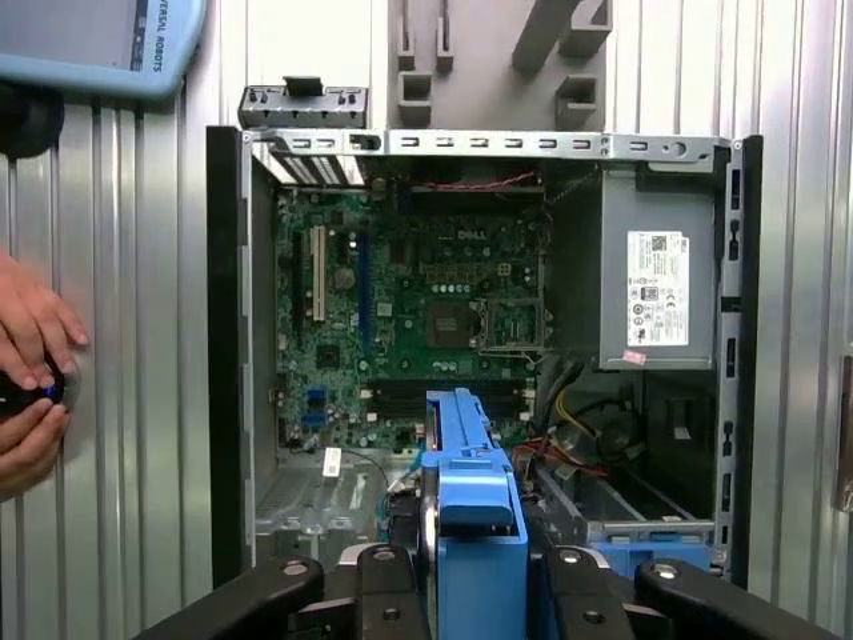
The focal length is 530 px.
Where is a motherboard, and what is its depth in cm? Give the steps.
Pixel: (404, 300)
Opposite edges: (277, 319), (547, 324)
Span in the image = √((547 − 277)² + (324 − 319)²) = 270 px
Actual span ≈ 24.7 cm
Depth = focal length × actual span / span in the image = 530 × 24.7 / 270 = 48.5 cm
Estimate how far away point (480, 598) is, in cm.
11.6
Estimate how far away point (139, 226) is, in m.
0.499
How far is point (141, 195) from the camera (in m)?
0.498
